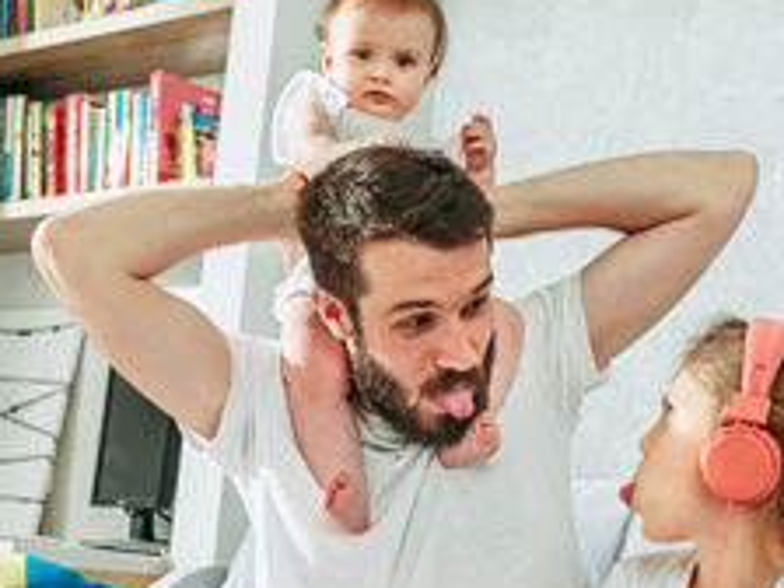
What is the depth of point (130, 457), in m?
2.846
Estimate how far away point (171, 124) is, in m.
2.842
